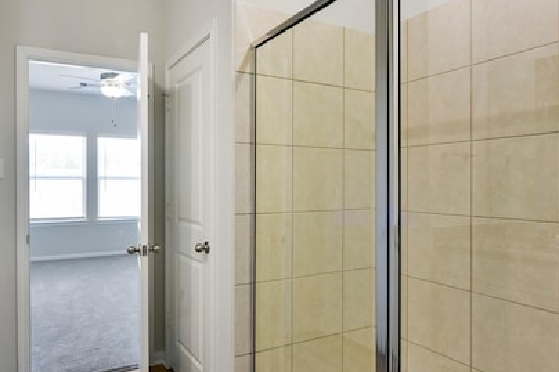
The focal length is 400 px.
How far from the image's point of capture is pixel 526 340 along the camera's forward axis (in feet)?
5.38

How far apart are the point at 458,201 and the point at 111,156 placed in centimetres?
601

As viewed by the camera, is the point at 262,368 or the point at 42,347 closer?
the point at 262,368

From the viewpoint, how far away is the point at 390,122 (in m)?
1.33

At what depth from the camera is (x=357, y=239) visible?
66.6 inches

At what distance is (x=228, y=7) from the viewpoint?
1.91 meters

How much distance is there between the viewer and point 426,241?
5.66 ft

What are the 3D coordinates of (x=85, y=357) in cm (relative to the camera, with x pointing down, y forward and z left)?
(124, 278, 141)

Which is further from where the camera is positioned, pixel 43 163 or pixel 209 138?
pixel 43 163

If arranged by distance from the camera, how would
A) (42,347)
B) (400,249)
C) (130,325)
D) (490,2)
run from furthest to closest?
(130,325)
(42,347)
(490,2)
(400,249)

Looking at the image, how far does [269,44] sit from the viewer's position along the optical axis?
1902 mm

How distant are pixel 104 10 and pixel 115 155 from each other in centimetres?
442

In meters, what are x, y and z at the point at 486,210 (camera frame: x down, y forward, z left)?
(0.10, 1.71, -0.81)

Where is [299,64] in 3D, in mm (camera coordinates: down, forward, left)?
(-567, 1877, -84)

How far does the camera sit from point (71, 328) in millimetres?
3318

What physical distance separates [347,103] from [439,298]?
0.95m

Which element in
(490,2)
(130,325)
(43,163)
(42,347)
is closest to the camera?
(490,2)

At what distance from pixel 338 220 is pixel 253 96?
2.38 ft

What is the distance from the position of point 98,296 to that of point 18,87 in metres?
2.81

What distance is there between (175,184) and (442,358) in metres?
1.77

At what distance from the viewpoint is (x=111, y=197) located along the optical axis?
21.7 ft

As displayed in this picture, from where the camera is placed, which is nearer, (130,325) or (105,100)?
(130,325)

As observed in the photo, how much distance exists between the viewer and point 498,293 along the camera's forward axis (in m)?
1.72
